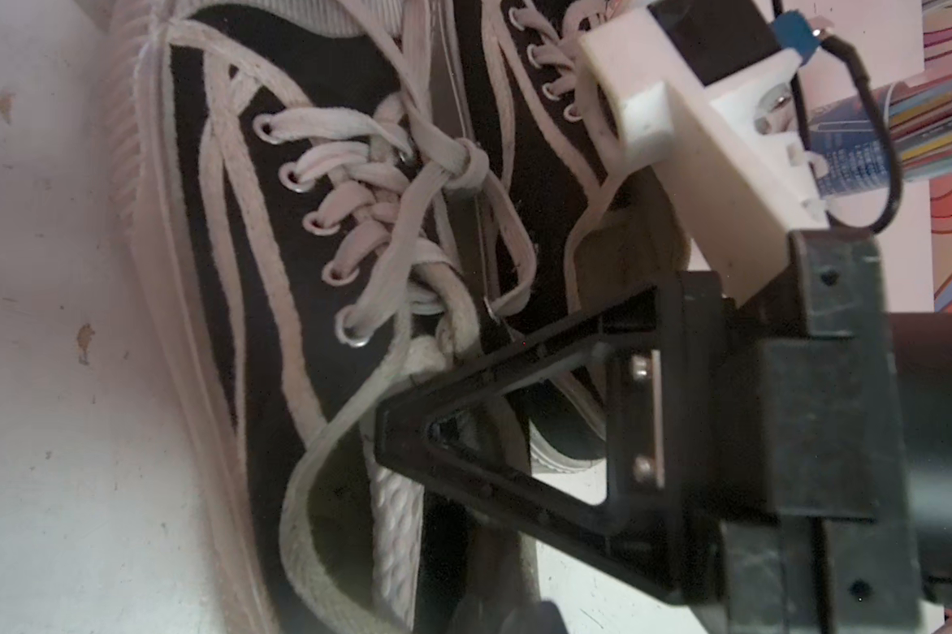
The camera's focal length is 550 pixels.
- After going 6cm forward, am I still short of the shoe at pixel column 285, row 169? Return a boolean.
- True
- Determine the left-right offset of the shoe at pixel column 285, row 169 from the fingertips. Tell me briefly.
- 5.6cm to the left, approximately.
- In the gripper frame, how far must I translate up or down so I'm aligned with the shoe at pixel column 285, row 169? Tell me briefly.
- 5.7cm up in the tool frame.
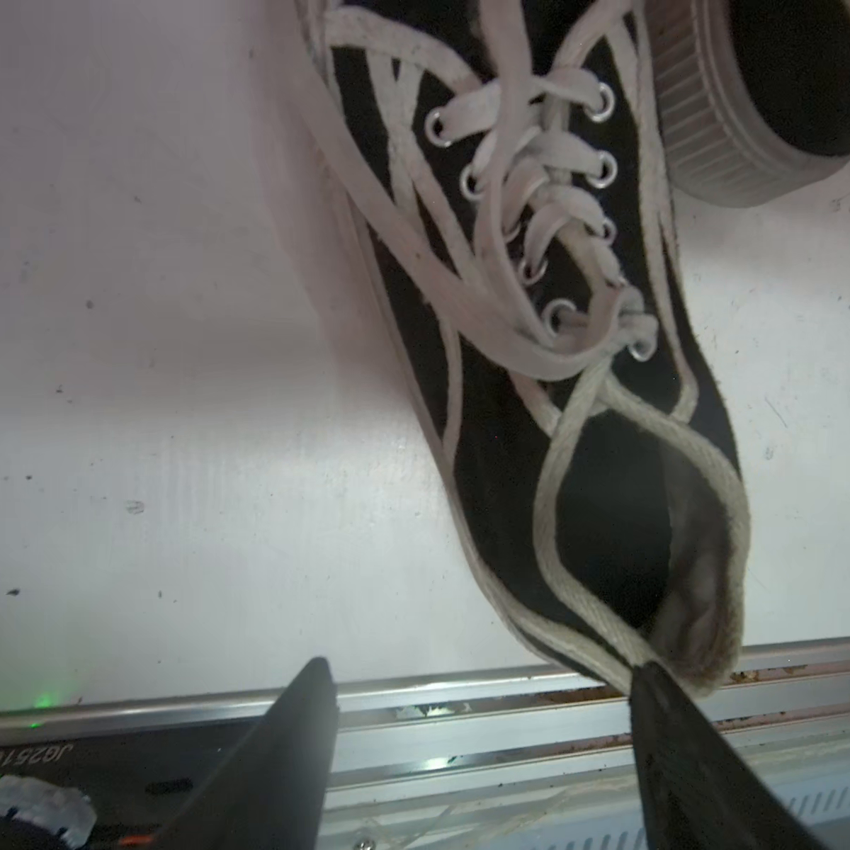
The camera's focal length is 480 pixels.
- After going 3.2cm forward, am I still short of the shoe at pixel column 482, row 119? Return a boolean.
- True
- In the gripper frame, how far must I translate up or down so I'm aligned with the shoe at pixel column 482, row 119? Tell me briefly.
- 9.7cm up in the tool frame.
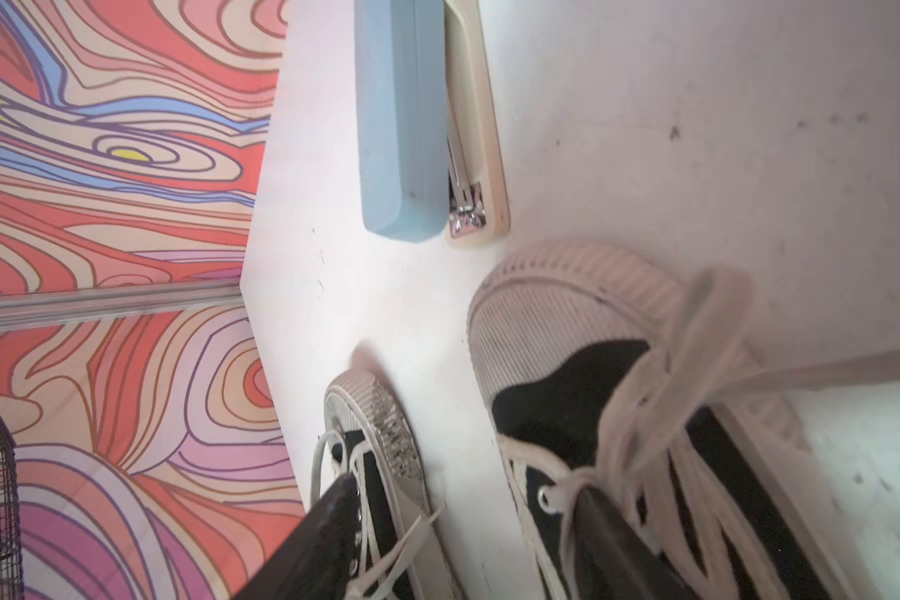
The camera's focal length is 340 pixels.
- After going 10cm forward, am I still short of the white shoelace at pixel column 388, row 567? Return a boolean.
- False
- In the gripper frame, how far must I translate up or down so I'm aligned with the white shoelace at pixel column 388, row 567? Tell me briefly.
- 15.4cm down in the tool frame.
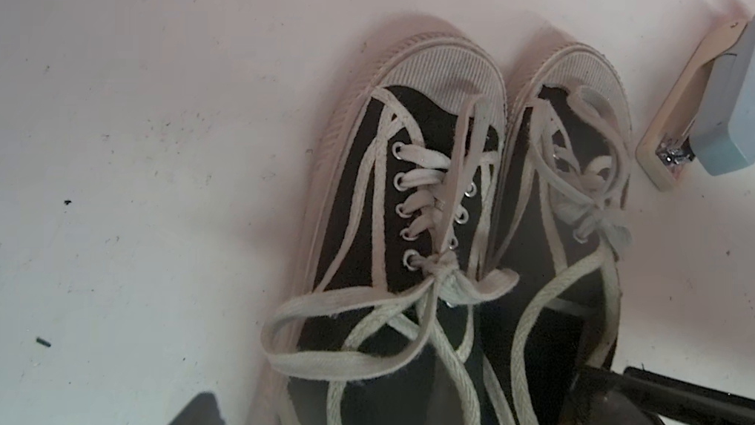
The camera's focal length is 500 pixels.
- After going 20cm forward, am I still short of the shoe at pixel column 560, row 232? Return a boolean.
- False
